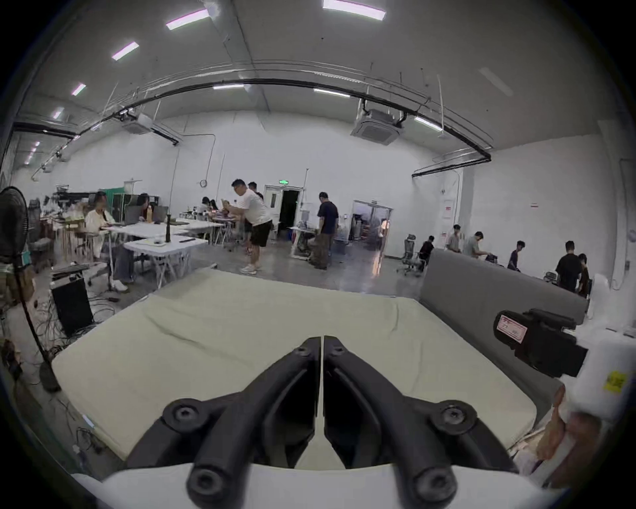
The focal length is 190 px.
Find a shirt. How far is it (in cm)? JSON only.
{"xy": [328, 211], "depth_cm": 418.0}
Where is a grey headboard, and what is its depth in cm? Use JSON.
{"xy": [464, 290], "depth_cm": 102.9}
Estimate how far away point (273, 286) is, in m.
1.415
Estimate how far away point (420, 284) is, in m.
4.257
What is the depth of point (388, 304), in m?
1.401
